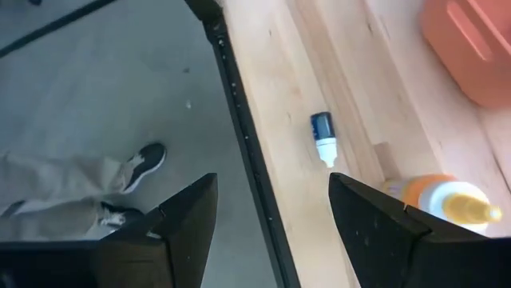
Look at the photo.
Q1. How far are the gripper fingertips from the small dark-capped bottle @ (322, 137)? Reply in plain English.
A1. From the fingertips, the distance to the small dark-capped bottle @ (322, 137) comes to 126 mm.

